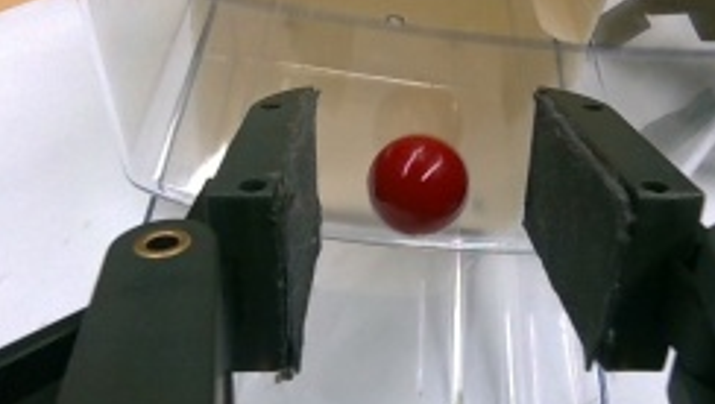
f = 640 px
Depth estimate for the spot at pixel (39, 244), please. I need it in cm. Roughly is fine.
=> Estimated at 25 cm.
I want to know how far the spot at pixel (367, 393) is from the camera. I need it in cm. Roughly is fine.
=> Approximately 22 cm.
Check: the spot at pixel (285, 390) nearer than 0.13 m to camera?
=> no
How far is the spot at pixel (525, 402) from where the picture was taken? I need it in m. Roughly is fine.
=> Approximately 0.22 m.
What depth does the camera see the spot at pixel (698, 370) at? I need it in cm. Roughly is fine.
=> 8 cm, roughly.
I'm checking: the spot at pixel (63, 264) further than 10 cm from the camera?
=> yes
